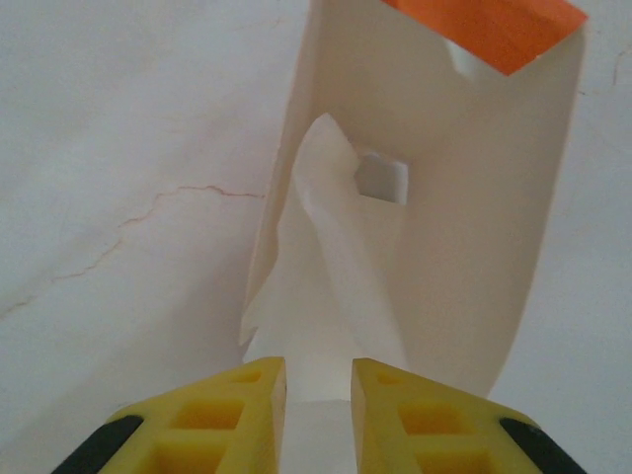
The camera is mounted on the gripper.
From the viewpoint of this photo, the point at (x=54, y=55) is 6.8 inches away.
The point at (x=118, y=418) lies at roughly 2.5 inches from the camera.
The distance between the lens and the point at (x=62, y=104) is 6.8 inches.
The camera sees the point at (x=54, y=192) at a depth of 6.7 inches.
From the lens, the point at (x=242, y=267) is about 7.3 inches away.
